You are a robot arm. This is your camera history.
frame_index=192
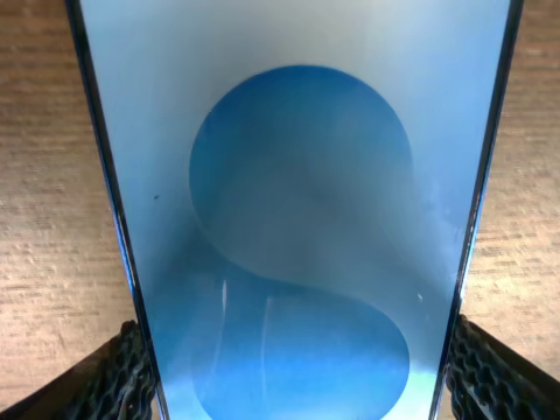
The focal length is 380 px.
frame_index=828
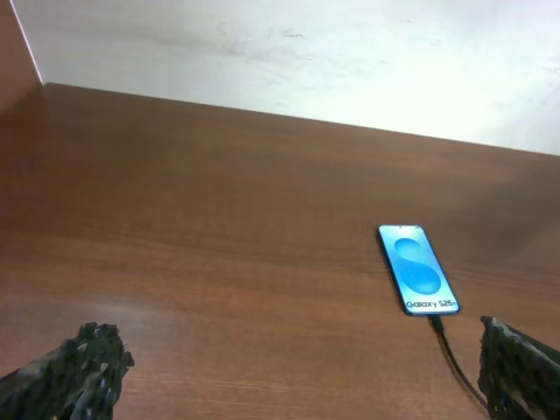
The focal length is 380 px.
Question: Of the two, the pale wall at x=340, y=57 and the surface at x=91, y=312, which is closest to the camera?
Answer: The surface at x=91, y=312

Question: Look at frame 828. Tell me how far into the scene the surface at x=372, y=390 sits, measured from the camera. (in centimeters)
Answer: 39.5 cm

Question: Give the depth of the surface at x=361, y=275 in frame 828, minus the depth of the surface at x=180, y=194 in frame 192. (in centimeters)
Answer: 43.5 cm

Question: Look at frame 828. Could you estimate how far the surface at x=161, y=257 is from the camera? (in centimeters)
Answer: 50.5 cm

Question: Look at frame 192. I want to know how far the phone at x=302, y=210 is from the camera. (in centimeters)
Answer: 7.8 cm

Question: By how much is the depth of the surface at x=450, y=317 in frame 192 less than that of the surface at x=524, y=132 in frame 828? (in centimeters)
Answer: 70.6 cm

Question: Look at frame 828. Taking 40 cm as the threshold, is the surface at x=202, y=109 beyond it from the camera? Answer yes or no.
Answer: Yes

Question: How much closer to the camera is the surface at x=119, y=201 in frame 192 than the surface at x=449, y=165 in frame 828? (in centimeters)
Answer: 66.9 cm

